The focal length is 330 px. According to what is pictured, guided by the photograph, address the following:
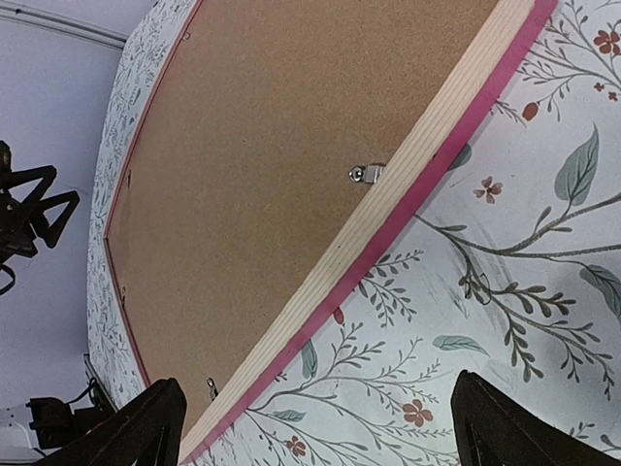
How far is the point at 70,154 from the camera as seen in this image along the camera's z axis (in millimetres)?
566

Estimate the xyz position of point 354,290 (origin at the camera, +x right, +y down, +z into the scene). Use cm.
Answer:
(2.0, 2.9, 15.7)

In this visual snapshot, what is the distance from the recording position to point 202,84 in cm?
25.1

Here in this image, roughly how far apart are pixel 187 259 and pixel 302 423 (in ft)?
0.476

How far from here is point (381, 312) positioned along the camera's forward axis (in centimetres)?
14.7

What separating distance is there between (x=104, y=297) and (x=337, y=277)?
472 millimetres

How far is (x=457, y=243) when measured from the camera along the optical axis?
126mm

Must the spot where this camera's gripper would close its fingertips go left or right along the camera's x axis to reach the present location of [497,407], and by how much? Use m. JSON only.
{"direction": "right", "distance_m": 0.045}

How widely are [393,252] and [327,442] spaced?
0.113 meters

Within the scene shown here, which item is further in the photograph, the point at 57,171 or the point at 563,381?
the point at 57,171

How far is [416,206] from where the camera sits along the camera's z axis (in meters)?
0.136

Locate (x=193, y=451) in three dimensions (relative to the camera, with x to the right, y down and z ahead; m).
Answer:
(-0.107, 0.199, 0.240)

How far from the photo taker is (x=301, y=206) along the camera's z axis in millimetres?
166

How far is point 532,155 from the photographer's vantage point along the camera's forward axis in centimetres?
10.7

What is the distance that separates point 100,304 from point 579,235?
1.999 feet

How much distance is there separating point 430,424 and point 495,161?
117 millimetres

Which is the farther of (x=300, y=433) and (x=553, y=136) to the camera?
(x=300, y=433)

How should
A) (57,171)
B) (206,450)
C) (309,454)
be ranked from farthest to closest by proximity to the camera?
(57,171) → (206,450) → (309,454)

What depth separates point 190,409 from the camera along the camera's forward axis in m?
0.234

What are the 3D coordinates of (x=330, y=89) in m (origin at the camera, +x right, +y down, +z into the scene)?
(0.009, -0.072, 0.159)

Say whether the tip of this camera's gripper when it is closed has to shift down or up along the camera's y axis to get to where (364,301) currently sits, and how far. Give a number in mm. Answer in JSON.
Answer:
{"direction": "up", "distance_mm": 19}

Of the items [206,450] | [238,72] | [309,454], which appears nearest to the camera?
[309,454]

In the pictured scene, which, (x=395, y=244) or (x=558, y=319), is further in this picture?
(x=395, y=244)

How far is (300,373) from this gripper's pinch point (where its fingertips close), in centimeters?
8.8

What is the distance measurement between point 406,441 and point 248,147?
186mm

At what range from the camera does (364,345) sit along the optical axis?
151 mm

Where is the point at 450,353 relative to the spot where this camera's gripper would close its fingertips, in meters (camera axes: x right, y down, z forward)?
(0.056, -0.001, 0.030)
